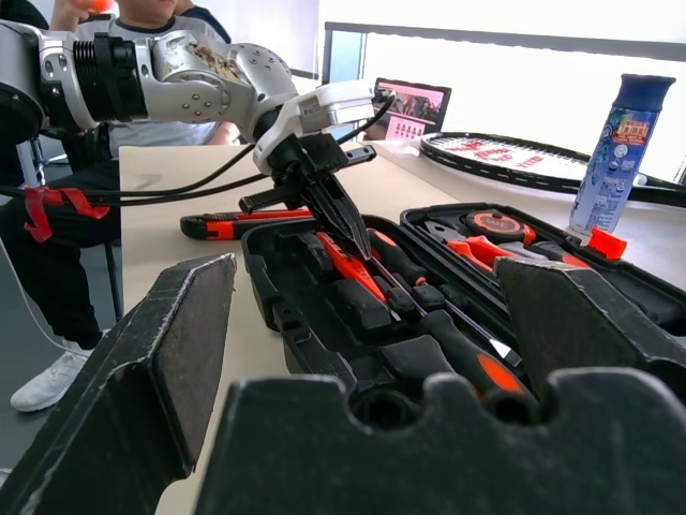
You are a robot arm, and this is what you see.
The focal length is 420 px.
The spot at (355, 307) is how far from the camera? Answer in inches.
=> 10.7
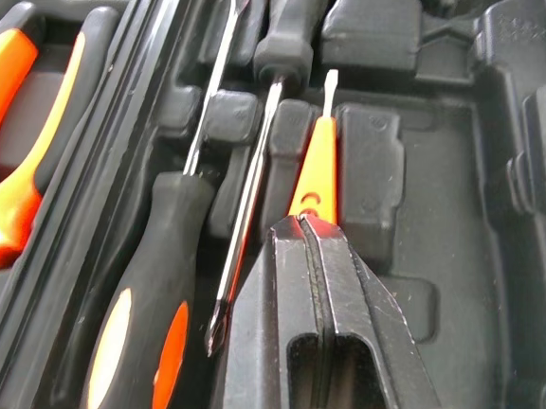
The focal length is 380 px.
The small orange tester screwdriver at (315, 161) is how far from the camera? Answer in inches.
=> 4.4
